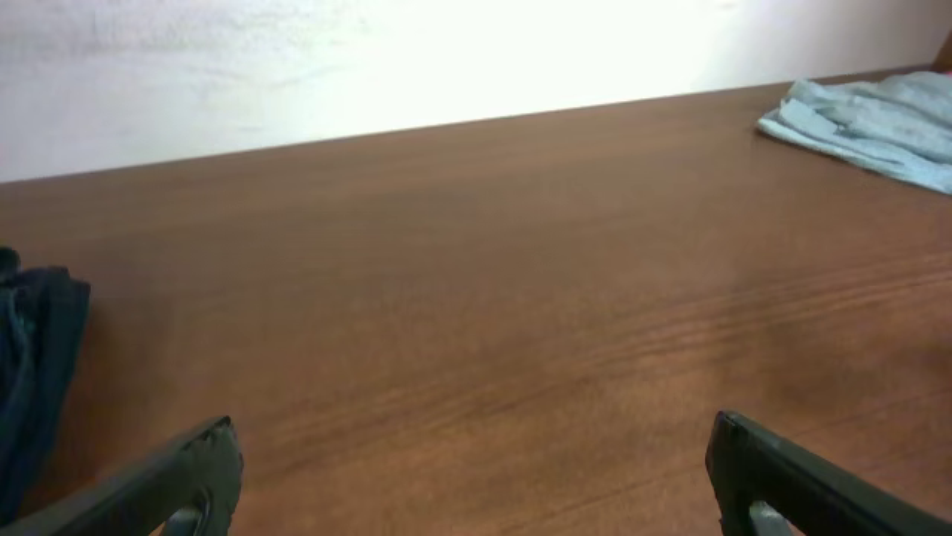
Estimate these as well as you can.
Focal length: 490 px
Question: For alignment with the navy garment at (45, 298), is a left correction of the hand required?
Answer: yes

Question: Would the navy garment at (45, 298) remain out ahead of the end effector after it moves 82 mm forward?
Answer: yes

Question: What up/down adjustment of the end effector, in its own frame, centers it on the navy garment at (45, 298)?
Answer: 64 mm down

